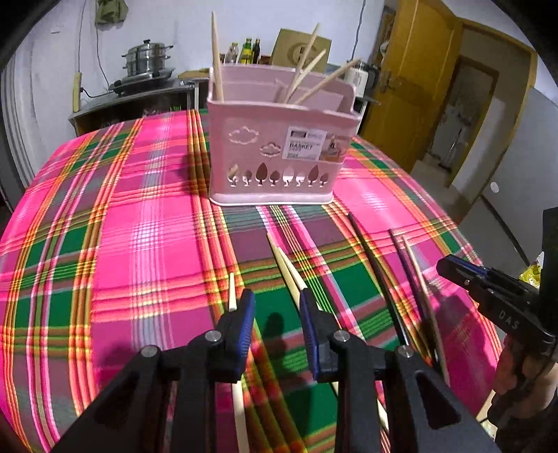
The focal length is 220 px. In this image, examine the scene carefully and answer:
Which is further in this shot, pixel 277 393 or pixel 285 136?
pixel 285 136

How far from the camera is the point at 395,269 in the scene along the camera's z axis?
0.637ft

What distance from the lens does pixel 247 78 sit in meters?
0.19

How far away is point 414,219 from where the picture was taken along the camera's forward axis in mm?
259

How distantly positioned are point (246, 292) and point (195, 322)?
0.174ft

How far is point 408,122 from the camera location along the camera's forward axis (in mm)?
1289

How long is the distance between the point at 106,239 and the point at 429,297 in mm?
333

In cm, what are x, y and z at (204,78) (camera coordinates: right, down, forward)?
(-33.6, -75.2, 75.4)

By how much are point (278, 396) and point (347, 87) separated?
28.5cm

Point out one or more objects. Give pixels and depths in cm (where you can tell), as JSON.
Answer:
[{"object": "steel steamer pot", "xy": [148, 60]}, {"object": "pink utensil basket", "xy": [275, 146], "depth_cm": 18.1}]

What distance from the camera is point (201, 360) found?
0.208 ft

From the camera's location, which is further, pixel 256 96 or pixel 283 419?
pixel 256 96

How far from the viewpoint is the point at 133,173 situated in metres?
0.23

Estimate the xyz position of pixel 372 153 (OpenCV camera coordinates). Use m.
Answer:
(0.199, -0.179, 0.387)

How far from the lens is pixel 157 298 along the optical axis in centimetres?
14.0

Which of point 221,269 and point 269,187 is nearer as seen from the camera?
point 221,269

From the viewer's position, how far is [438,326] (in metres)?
0.15

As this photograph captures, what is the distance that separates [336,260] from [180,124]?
15.44 inches
